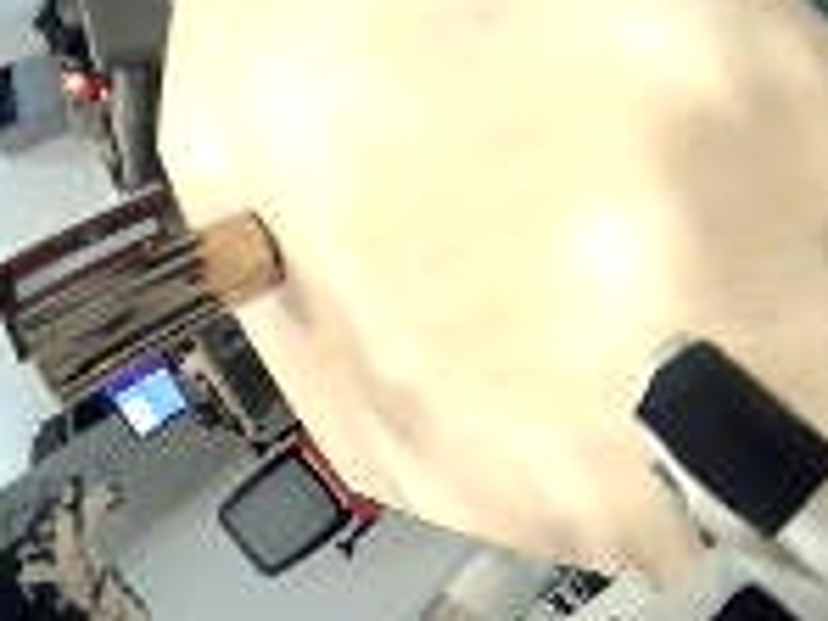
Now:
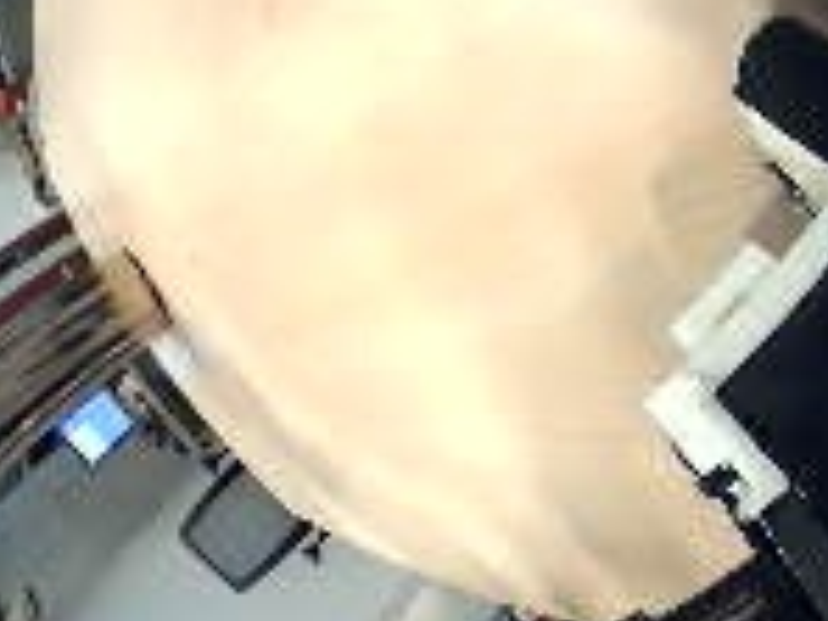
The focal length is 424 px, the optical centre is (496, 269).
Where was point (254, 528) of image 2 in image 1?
[295, 515]
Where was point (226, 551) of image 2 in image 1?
[263, 534]
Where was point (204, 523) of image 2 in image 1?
[244, 505]
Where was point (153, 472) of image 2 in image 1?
[201, 453]
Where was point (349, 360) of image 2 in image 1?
[480, 280]
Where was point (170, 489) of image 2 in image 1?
[215, 471]
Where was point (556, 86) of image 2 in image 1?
[672, 62]
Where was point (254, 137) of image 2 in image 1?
[439, 95]
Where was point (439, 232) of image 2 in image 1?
[584, 158]
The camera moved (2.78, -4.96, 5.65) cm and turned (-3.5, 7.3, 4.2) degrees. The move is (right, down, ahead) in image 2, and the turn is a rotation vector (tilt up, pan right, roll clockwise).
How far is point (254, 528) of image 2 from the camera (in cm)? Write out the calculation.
Same point in image 1: (295, 515)
Lens distortion: too large to triangulate
Depth ~ 155.3 cm
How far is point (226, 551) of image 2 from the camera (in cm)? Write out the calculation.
Same point in image 1: (263, 534)
Lens distortion: too large to triangulate
Depth ~ 142.6 cm
